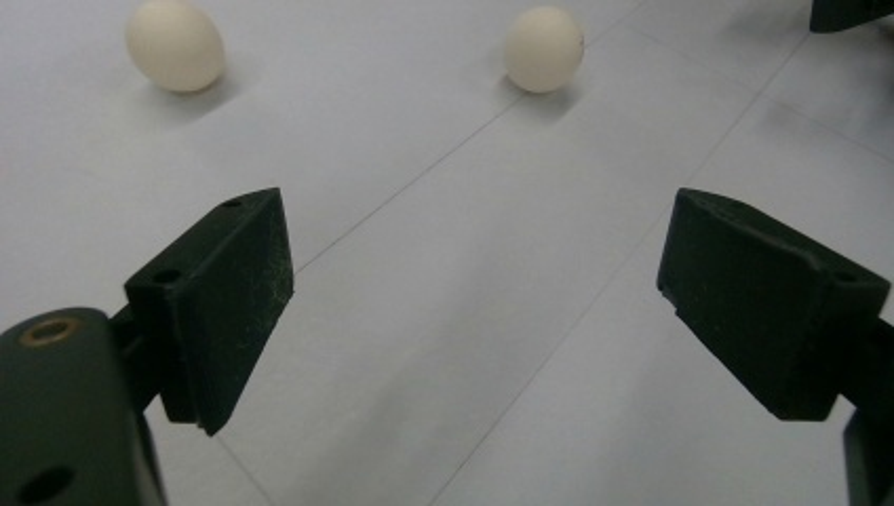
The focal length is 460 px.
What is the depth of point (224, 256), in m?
0.074
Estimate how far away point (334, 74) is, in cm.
24.0
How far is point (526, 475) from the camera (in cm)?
14.5
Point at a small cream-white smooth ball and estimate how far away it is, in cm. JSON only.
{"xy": [545, 39], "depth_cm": 21.2}
